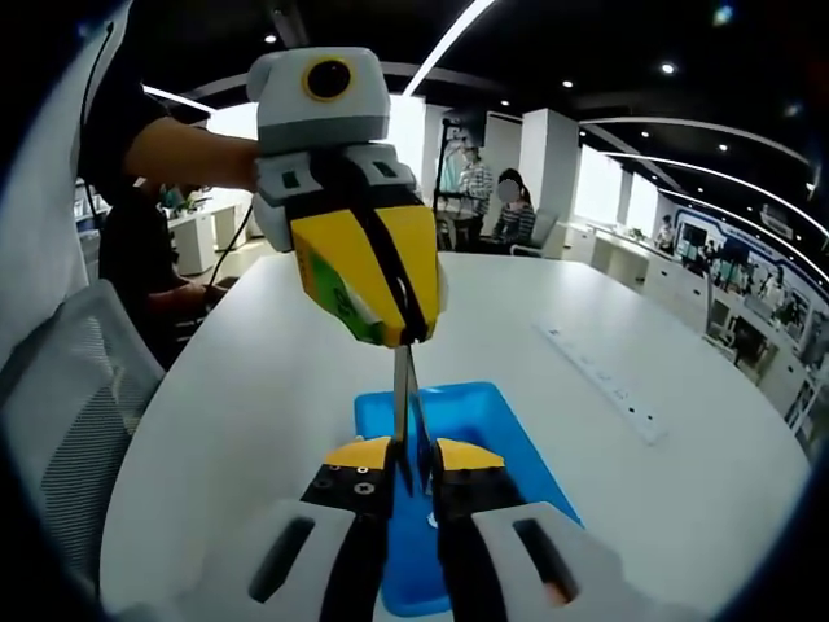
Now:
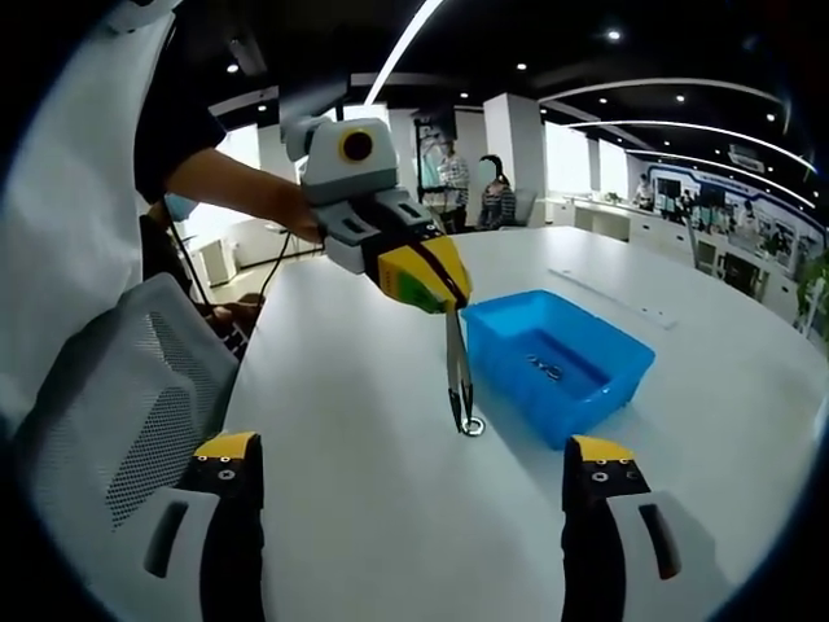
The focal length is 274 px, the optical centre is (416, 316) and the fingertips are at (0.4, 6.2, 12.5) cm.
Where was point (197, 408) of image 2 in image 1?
[125, 410]
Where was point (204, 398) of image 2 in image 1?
[128, 403]
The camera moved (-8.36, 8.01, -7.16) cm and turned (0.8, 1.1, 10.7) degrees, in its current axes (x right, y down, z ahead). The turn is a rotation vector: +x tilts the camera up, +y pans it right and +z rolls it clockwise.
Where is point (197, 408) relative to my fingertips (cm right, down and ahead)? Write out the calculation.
Match in image 1: (125, 410)
Lens distortion: too large to triangulate
Estimated depth ≈ 20.7 cm
Right of the camera ≈ -22.9 cm
Down from the camera ≈ 9.6 cm
From the fingertips = (right, down, depth) - fingertips = (-22.9, 9.6, 20.7) - (0.4, 6.2, 12.5) = (-23.3, 3.4, 8.2) cm
Between the fingers? no
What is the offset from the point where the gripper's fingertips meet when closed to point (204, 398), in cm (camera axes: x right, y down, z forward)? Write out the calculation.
Match in image 1: (128, 403)
Lens distortion: too large to triangulate
Estimated depth ≈ 22.4 cm
Right of the camera ≈ -23.3 cm
Down from the camera ≈ 9.0 cm
From the fingertips = (right, down, depth) - fingertips = (-23.3, 9.0, 22.4) - (0.4, 6.2, 12.5) = (-23.7, 2.8, 9.9) cm
Between the fingers? no
